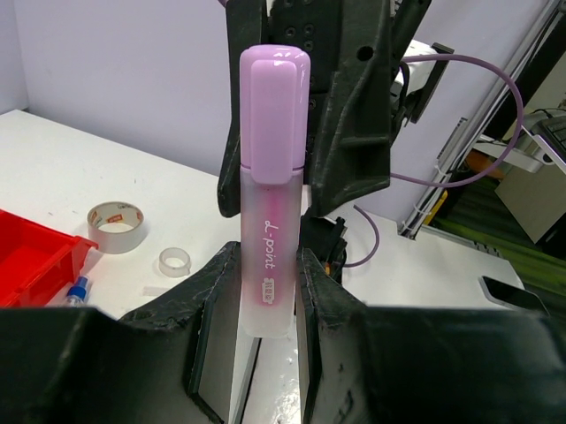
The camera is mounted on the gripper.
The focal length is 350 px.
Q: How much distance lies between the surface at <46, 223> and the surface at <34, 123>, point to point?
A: 37.1 cm
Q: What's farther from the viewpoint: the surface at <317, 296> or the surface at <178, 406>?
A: The surface at <317, 296>
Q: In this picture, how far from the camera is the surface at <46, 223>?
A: 57.5 cm
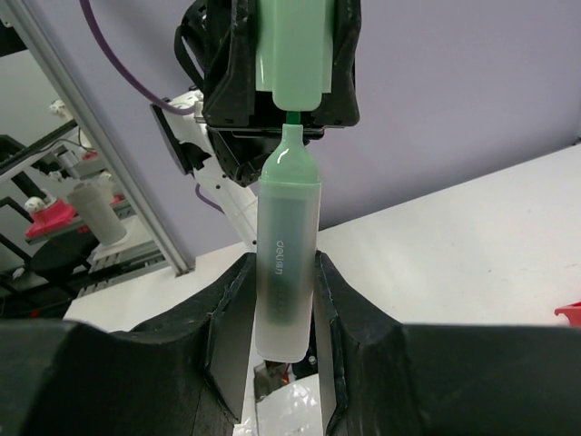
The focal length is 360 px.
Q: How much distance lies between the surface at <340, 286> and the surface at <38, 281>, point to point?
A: 287.1 cm
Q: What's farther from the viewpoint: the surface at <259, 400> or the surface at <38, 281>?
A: The surface at <38, 281>
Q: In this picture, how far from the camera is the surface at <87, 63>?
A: 61.9 cm
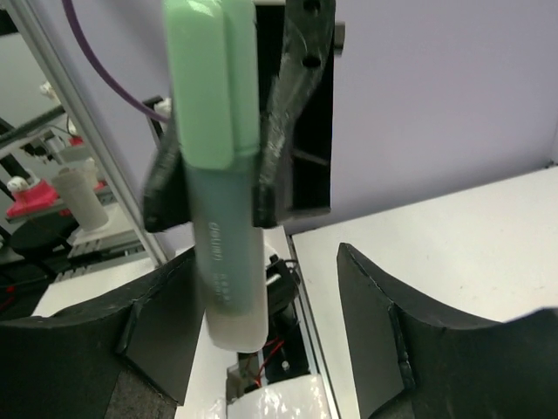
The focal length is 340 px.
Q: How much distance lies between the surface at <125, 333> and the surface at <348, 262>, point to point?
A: 7.5 cm
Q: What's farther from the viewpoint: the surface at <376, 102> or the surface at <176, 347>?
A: The surface at <376, 102>
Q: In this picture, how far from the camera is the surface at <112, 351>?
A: 6.6 cm
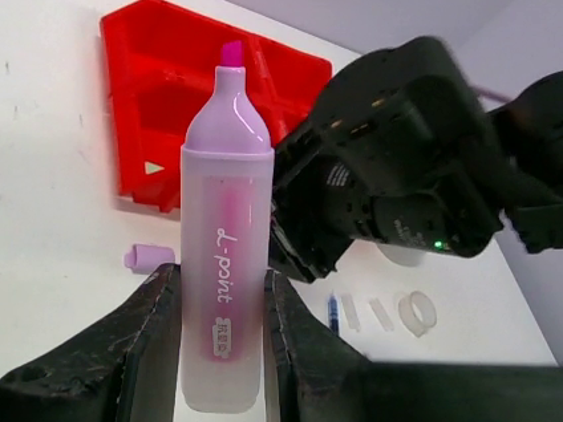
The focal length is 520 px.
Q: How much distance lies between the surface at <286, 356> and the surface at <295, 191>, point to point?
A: 25.9 cm
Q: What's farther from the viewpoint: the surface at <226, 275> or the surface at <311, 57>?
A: The surface at <311, 57>
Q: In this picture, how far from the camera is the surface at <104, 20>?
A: 57.9 cm
